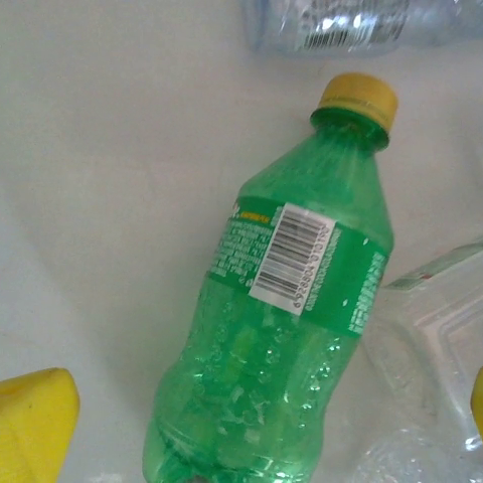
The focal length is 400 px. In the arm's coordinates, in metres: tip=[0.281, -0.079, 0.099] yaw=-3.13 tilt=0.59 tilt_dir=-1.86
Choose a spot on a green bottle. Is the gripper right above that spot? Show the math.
Green bottle: at (285, 302)
Where the gripper would land: (257, 367)
Gap right in the picture ≈ 0.008 m
Gap up in the picture ≈ 0.019 m
Picture right, in the arm's axes = (cos(yaw), sin(yaw)) = (cos(-3.13), sin(-3.13)) = (-1.000, -0.012)
Picture up, in the arm's axes = (-sin(yaw), cos(yaw)) = (0.012, -1.000)
Move = gap right · picture right + gap up · picture up = 0.008 · (-1.000, -0.012) + 0.019 · (0.012, -1.000) = (-0.008, -0.019) m
Target = tip + move = (0.281, -0.079) + (-0.008, -0.019) = (0.273, -0.098) m
Distance to move = √((-0.008)² + (-0.019)²) = 0.021 m
Lined up (within 0.02 m)? 0.021 ≥ 0.02, so no
